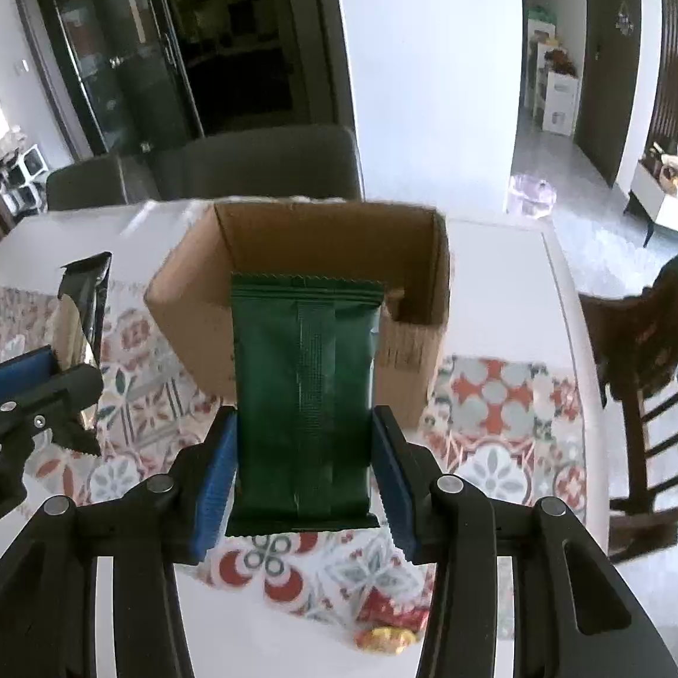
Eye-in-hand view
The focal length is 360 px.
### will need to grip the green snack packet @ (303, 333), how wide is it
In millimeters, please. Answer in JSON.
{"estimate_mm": 42}

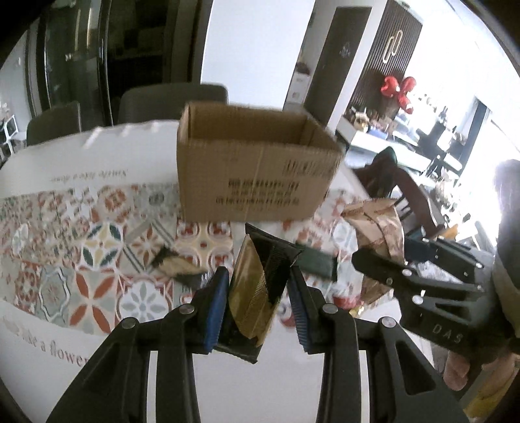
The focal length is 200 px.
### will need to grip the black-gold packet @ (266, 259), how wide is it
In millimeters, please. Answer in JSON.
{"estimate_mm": 30}

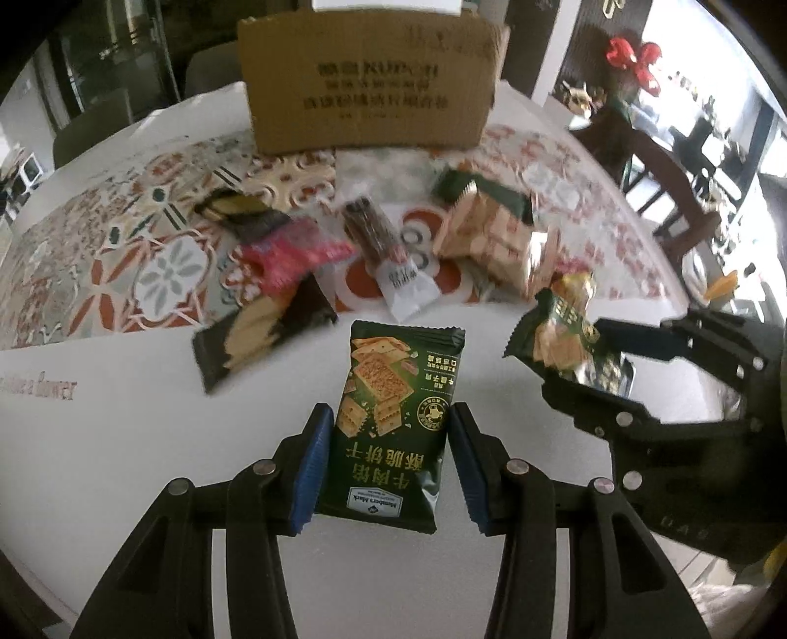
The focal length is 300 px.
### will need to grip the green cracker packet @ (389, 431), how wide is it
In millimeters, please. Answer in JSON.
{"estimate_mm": 43}

